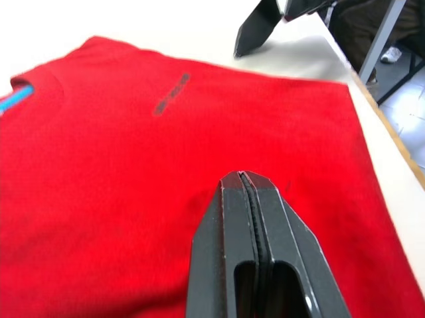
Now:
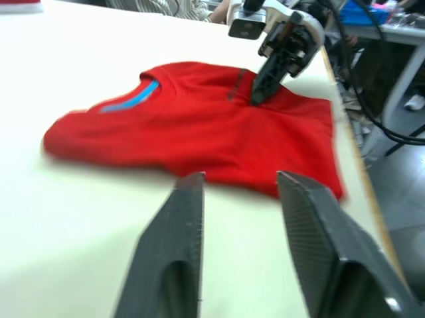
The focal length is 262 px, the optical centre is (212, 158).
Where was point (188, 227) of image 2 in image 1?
on the gripper
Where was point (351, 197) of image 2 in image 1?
[394, 206]
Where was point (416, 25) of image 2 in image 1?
out of view
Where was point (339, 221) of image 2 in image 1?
on the gripper
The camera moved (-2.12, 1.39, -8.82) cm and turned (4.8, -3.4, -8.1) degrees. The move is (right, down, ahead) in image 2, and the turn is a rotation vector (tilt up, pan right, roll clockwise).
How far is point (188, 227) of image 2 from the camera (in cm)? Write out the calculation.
Same point in image 1: it moves with the camera, so can't triangulate
Depth ≈ 6.3 cm
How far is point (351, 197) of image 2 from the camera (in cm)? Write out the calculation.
Same point in image 1: (394, 206)
Lens distortion: small
Without the rotation = (394, 206) rotated by (-4.8, 3.4, 8.1) degrees = (412, 260)
Parallax in y = 260 − 197 = 63 px
Pixels from centre = 260 − 158 = 102 px
Depth = (focal length × move down − pixels from centre × move ahead) / parallax = (262 × 1.39 − 102 × (-8.82)) / 63 = (364.18 − (-899.64)) / 63 = 1263.82 / 63 = 20.1 cm
